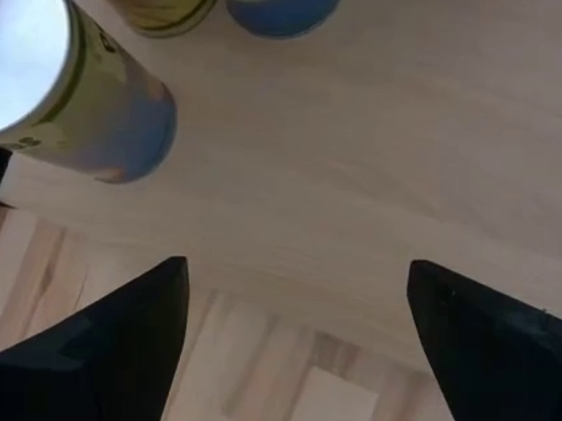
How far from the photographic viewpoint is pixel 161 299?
0.083 meters

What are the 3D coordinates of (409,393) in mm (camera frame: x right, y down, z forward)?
(74, 105, 251)

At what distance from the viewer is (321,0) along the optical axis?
217mm

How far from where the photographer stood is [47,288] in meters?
0.292

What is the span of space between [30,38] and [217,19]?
11.9cm

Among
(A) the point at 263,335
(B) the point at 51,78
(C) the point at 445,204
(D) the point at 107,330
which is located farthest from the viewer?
(A) the point at 263,335

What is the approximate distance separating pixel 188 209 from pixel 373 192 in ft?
0.323

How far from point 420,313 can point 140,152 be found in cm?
16.3

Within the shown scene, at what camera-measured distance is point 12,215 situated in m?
0.302

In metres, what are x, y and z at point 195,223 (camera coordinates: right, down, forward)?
(-0.047, 0.007, 0.234)

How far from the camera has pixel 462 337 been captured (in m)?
0.085

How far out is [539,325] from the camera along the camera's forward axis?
73 millimetres

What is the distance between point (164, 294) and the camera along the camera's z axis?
0.276 feet

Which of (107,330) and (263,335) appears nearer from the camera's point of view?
(107,330)

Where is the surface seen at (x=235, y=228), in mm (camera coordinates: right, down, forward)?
(-24, 10, 230)

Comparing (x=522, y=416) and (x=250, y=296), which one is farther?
(x=250, y=296)

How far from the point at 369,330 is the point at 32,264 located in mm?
231

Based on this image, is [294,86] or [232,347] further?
[232,347]

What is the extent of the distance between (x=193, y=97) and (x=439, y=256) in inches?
6.10

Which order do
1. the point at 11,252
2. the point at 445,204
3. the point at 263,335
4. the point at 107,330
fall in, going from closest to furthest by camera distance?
1. the point at 107,330
2. the point at 445,204
3. the point at 263,335
4. the point at 11,252

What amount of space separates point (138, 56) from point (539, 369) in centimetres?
24.8

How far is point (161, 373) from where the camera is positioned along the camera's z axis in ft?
0.277

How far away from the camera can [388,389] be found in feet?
0.829
